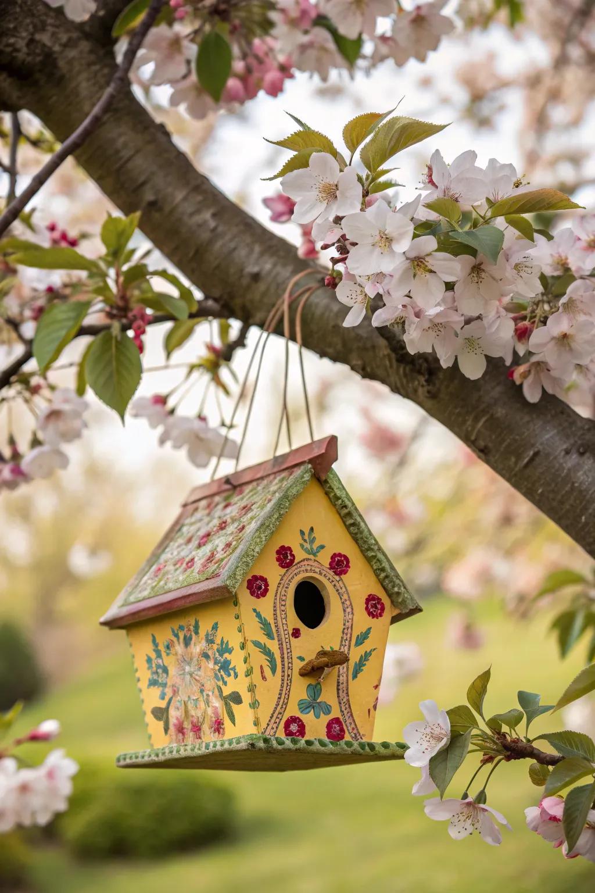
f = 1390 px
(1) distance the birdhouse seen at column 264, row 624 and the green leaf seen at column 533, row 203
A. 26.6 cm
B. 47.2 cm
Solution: A. 26.6 cm
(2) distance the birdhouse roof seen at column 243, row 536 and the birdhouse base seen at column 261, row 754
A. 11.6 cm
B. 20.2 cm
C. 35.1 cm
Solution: A. 11.6 cm
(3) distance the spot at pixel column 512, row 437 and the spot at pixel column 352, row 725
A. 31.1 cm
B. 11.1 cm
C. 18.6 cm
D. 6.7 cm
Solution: C. 18.6 cm
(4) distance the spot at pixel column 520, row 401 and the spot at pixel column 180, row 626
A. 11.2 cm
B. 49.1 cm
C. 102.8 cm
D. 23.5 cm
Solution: D. 23.5 cm
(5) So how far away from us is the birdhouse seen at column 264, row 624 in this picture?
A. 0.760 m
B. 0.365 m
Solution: A. 0.760 m
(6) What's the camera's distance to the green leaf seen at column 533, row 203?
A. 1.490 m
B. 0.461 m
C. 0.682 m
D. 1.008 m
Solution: C. 0.682 m
